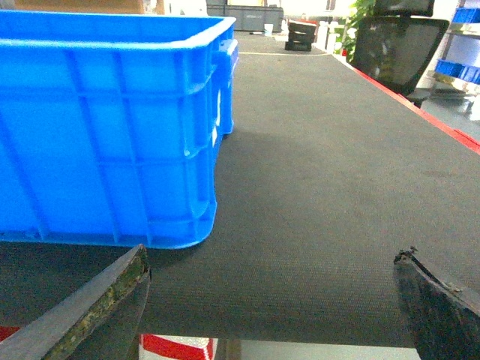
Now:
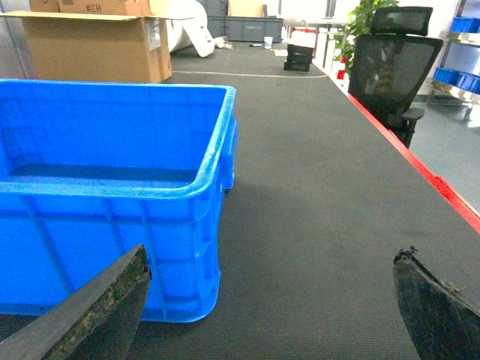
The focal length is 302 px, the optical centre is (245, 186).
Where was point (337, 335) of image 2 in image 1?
[357, 264]
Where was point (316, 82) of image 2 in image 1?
[318, 58]
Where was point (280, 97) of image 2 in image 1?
[282, 69]
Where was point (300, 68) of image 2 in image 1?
[301, 48]
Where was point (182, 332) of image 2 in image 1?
[171, 261]
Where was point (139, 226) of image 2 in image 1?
[113, 104]
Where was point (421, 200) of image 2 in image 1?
[440, 148]
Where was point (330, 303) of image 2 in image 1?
[347, 234]
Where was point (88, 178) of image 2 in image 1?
hidden
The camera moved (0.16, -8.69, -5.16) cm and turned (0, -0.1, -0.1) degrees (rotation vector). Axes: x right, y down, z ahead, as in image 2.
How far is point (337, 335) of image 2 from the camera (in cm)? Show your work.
Same point in image 1: (357, 264)
Lens distortion: small
Corrected for the turn = (357, 264) rotated by (0, 0.1, 0.1) degrees = (357, 264)
Disparity in y = 264 - 335 = -71 px
Pixels from centre = 264 - 186 = 78 px
Depth = (focal length × move down - pixels from centre × move ahead) / disparity = (302 × (-8.69) - 78 × (-5.16)) / (-71) = (-2624.38 - (-402.48)) / (-71) = -2221.9 / (-71) = 31.3 cm
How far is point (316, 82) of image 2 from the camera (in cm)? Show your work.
Same point in image 1: (318, 58)
Lens distortion: small
Corrected for the turn = (318, 58) rotated by (0, 0.1, 0.1) degrees = (319, 58)
Disparity in y = 58 - 82 = -24 px
Pixels from centre = 58 - 186 = -128 px
Depth = (focal length × move down - pixels from centre × move ahead) / disparity = (302 × (-8.69) - (-128) × (-5.16)) / (-24) = (-2624.38 - 660.48) / (-24) = -3284.86 / (-24) = 136.9 cm
